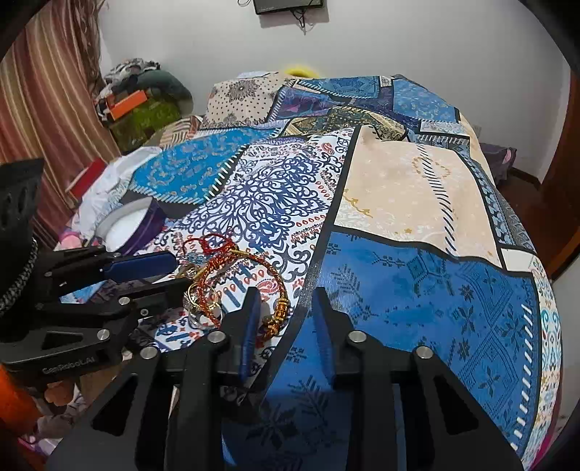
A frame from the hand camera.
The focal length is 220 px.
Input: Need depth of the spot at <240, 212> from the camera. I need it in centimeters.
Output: 17.8 cm from the camera.
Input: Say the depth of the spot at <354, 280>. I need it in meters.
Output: That's 0.127 m.
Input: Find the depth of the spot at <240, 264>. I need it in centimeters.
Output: About 15.1 cm from the camera.
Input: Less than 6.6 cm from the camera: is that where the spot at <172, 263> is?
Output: No.
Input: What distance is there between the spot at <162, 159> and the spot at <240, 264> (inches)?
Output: The distance is about 12.4 in.
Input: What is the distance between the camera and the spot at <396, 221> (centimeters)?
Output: Somewhere near 16.2 cm.
